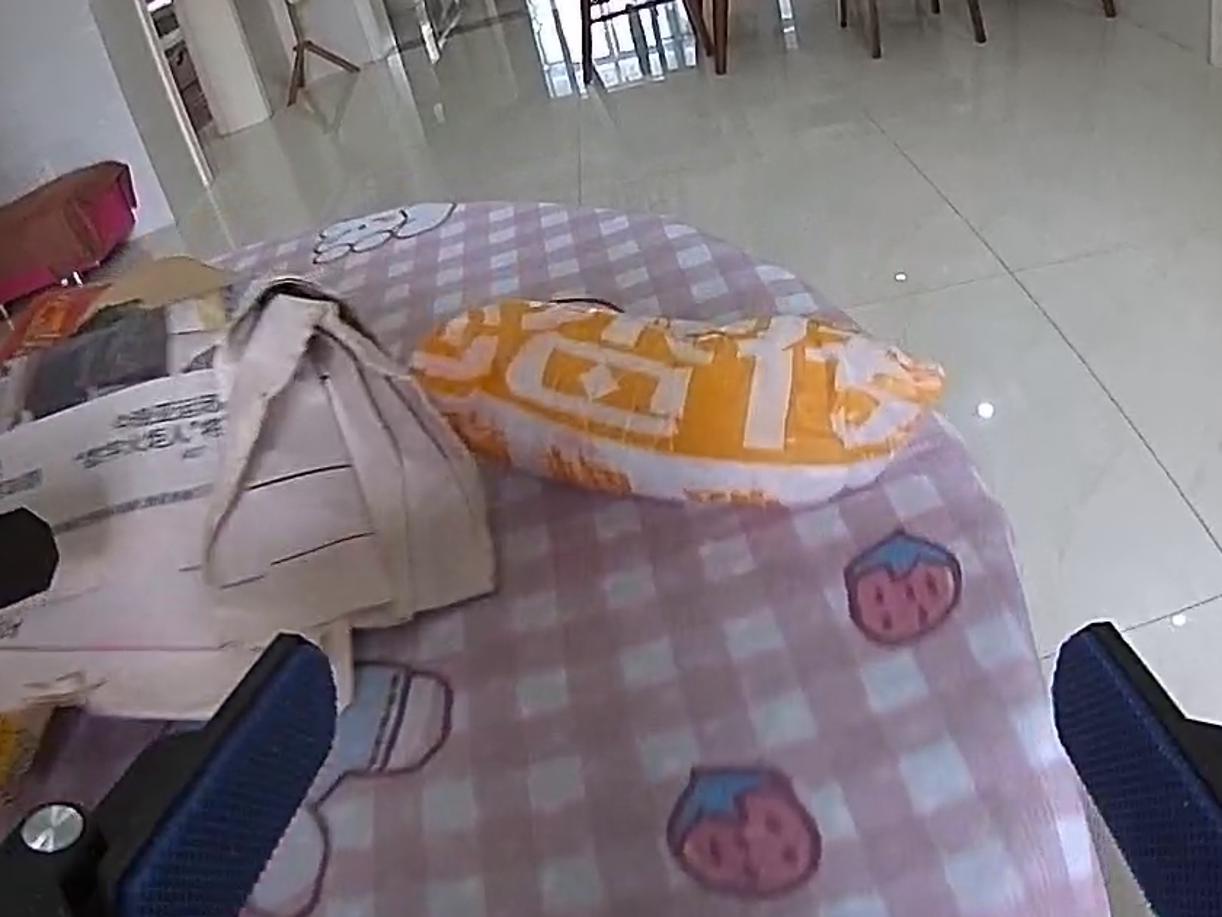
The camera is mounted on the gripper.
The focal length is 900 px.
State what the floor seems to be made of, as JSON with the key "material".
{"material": "glossy tile"}
In the real world, how long is the orange snack bag at (691, 405), in cm? Just the number.
12.1
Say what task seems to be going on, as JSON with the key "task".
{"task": "using a gripper to pick up or move items on a cloth-covered table, possibly packing or unpacking a tote bag"}
How much is the width of the orange snack bag at (691, 405), in cm? Just the number.
4.1
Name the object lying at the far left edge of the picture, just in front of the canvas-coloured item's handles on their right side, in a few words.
an orange and white plastic package
